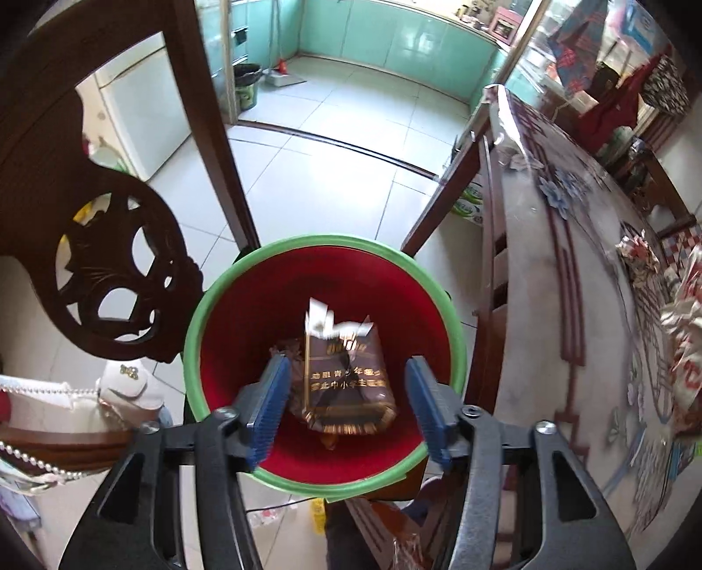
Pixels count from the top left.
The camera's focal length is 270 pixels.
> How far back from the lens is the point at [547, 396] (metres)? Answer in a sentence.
From the viewpoint of this photo, the point at [547, 396] is 0.149 m away.
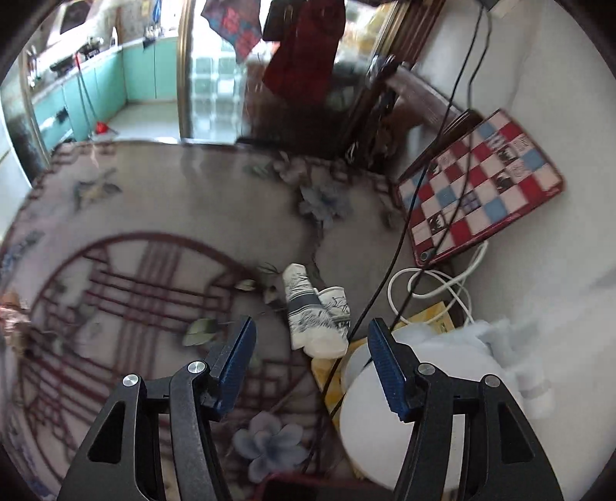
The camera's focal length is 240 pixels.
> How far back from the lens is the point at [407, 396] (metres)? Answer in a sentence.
From the viewpoint of this photo, the point at [407, 396] is 0.065 m away.
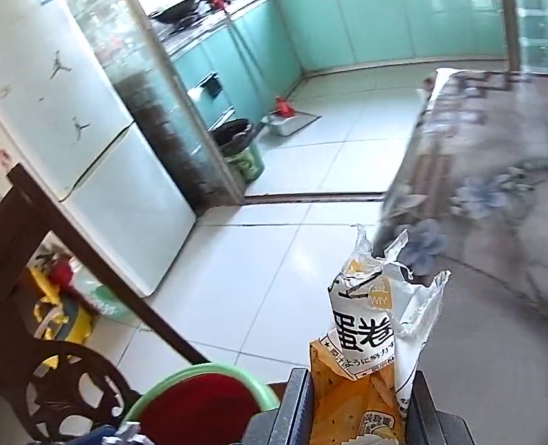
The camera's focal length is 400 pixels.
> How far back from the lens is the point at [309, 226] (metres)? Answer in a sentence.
From the viewpoint of this photo, the point at [309, 226] is 1.595 m away.
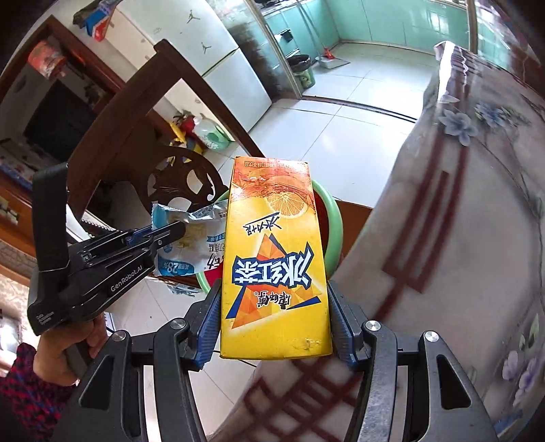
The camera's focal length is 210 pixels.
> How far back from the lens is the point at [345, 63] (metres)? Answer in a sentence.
From the viewpoint of this photo, the point at [345, 63] is 1.462 m away.
